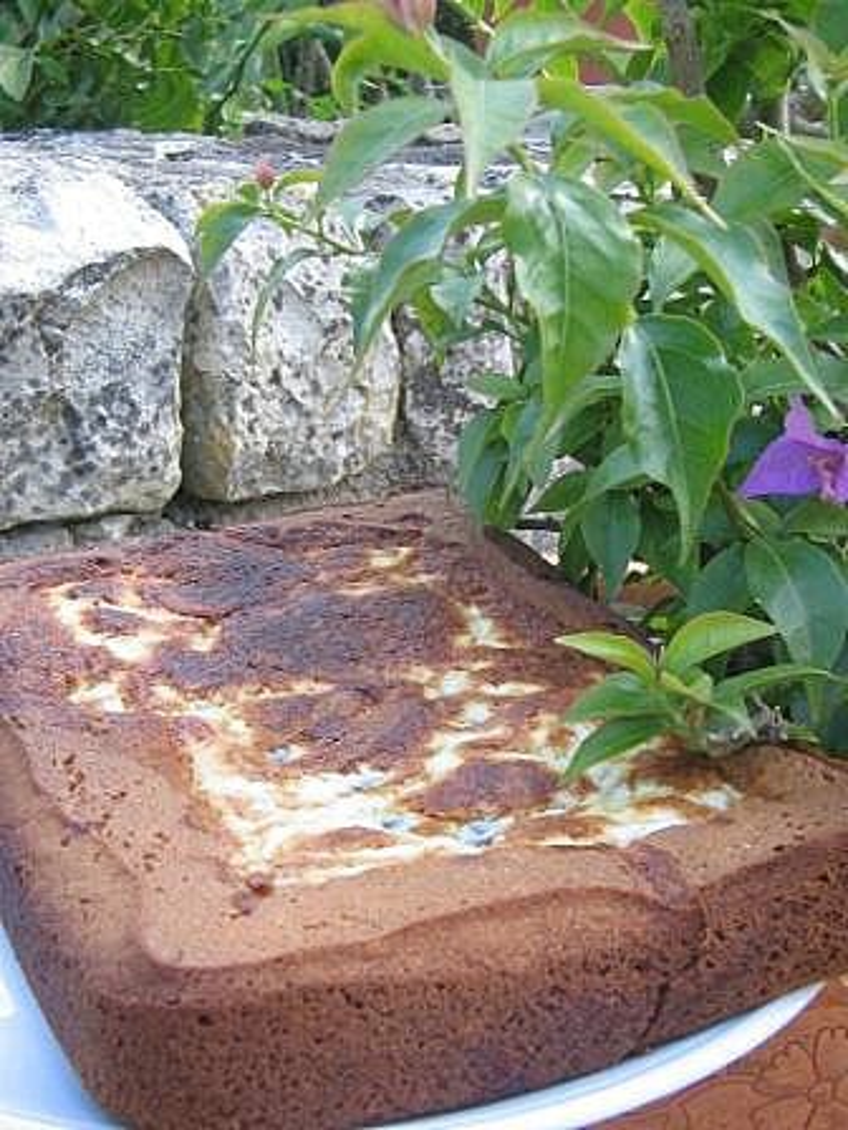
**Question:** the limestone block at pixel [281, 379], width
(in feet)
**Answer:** about 0.5 feet

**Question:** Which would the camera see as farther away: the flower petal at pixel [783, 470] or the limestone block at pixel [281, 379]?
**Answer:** the limestone block

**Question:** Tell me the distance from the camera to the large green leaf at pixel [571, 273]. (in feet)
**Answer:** about 3.9 feet

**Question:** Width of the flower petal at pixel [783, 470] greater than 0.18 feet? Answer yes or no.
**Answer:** no

